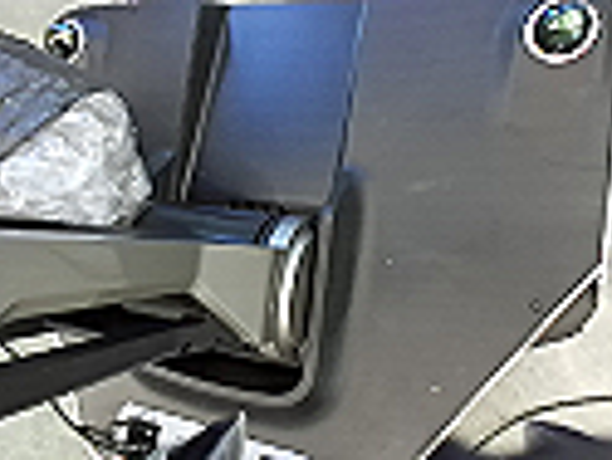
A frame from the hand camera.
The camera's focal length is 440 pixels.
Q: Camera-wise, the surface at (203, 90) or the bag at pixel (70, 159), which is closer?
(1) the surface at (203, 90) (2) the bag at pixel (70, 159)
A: 2
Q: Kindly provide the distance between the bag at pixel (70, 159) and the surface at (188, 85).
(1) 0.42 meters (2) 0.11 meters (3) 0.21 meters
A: 3
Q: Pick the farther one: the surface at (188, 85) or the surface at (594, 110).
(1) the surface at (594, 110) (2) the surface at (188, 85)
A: 2
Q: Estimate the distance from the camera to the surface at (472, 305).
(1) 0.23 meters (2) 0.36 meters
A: 2
